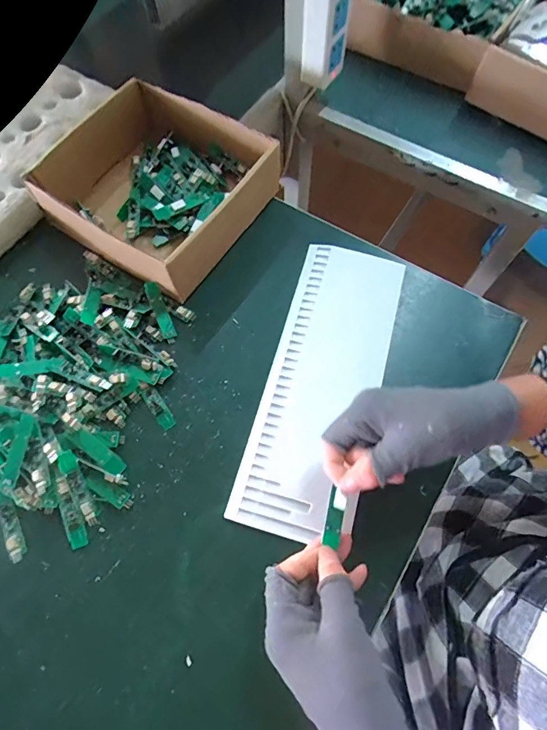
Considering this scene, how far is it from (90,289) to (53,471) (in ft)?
0.615

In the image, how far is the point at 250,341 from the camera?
43.3 cm

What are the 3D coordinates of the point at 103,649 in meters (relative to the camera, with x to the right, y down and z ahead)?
(-0.137, 0.228, 0.332)

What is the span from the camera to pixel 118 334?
0.422m

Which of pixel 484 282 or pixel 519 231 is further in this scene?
pixel 484 282

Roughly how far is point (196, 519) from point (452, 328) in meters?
0.315

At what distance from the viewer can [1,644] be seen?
0.333 m

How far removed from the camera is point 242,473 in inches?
14.88

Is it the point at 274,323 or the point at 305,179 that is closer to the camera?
the point at 274,323

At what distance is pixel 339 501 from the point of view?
316mm

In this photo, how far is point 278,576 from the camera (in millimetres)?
311

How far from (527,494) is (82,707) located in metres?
0.456

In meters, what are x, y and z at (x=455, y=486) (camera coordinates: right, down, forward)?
(0.212, 0.141, 0.482)

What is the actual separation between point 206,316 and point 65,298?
0.150 meters

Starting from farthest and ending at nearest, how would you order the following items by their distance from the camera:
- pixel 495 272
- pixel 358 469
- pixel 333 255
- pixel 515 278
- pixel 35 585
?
1. pixel 515 278
2. pixel 495 272
3. pixel 333 255
4. pixel 35 585
5. pixel 358 469

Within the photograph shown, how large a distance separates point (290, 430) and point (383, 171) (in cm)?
40.5

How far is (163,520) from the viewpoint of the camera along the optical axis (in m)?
0.367

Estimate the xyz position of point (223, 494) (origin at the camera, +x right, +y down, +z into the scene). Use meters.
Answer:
(-0.045, 0.116, 0.374)

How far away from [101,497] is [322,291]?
293 mm

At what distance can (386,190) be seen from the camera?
0.608m

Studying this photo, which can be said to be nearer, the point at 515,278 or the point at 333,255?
the point at 333,255

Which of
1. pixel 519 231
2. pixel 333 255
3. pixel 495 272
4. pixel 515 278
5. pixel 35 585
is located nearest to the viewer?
pixel 35 585

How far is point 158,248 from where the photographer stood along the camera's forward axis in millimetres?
478
